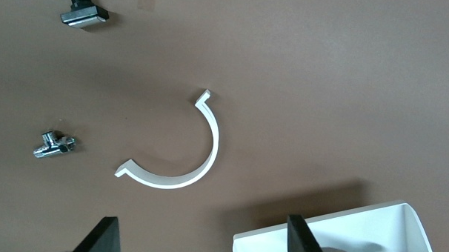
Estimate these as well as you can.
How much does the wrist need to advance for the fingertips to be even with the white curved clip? Approx. 27.3 cm
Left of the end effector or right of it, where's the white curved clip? Left
